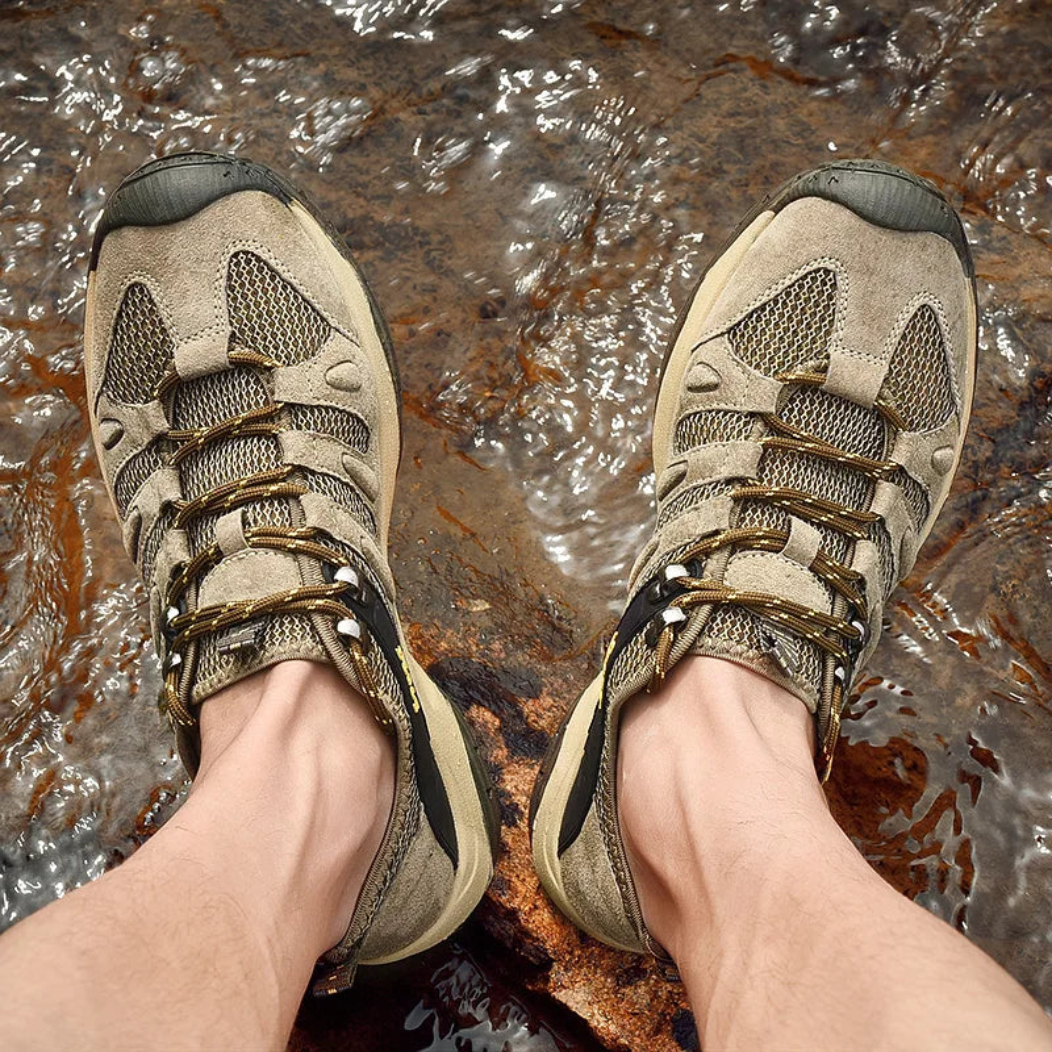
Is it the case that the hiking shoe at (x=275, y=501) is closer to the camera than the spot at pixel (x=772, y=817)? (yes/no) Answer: No
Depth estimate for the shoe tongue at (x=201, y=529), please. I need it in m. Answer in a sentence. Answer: The shoe tongue at (x=201, y=529) has a depth from the camera of 0.516 m.
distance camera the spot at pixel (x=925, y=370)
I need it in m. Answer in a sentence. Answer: From the lens, the spot at pixel (x=925, y=370) is about 0.535 m away.
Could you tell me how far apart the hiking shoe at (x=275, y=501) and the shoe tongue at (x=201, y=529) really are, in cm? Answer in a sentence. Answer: As the crow flies, the hiking shoe at (x=275, y=501) to the shoe tongue at (x=201, y=529) is 2.7 cm.
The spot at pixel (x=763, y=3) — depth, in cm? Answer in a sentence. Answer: In camera coordinates, the spot at pixel (x=763, y=3) has a depth of 61.3 cm.
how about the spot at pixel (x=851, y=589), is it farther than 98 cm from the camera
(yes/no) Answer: No
